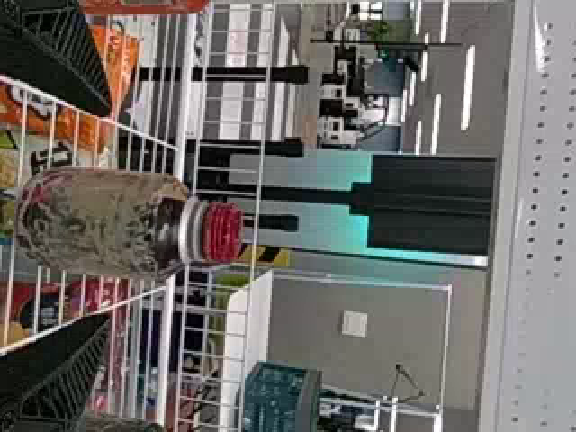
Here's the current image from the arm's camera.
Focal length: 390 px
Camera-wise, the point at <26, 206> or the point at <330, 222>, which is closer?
The nearer one is the point at <26, 206>.
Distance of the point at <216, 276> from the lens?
Close to 1.80 m.
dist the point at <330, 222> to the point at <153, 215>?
1.98 m
